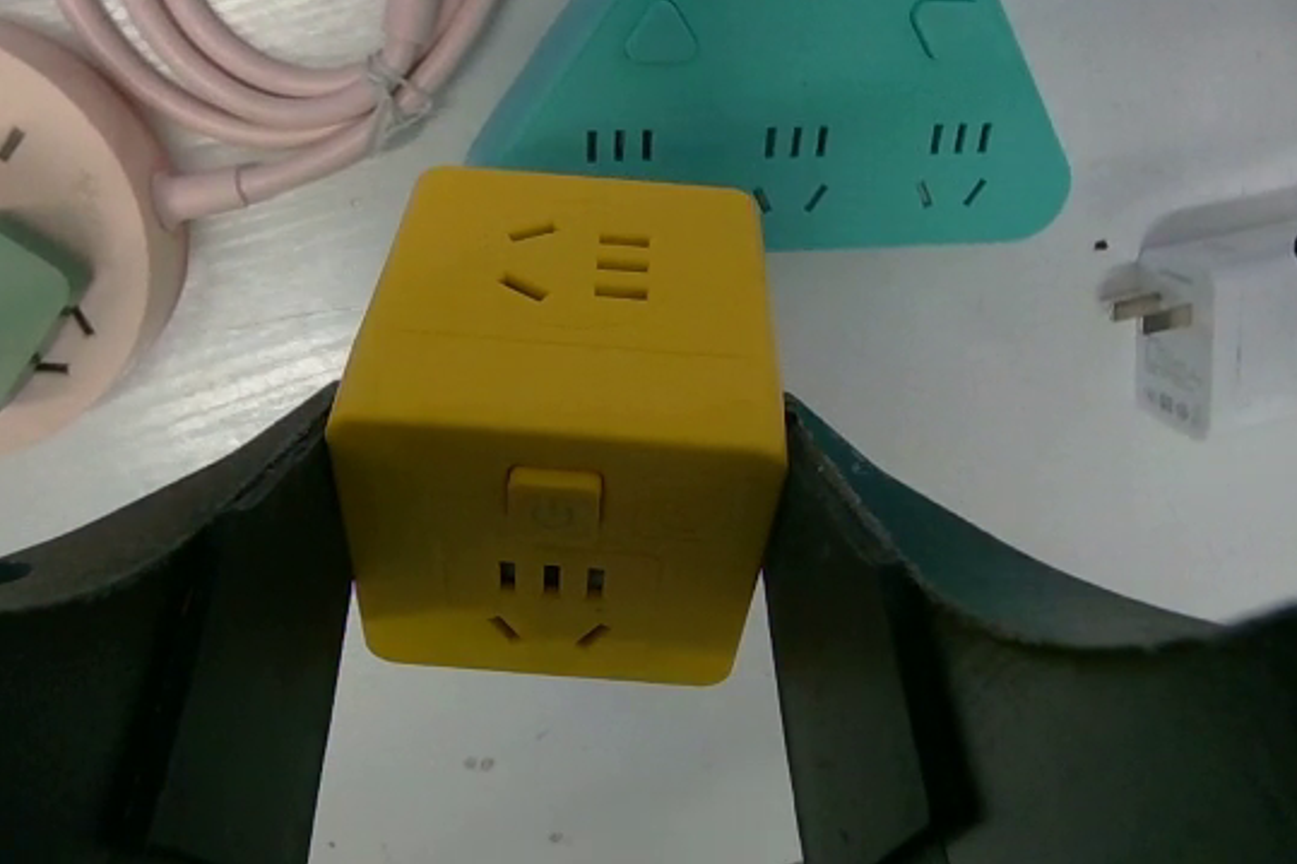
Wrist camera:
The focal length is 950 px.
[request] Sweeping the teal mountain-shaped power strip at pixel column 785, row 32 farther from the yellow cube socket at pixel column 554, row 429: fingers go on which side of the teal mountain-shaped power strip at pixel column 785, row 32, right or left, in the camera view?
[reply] left
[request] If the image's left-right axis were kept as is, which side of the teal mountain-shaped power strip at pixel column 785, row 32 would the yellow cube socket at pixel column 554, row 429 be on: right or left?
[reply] left
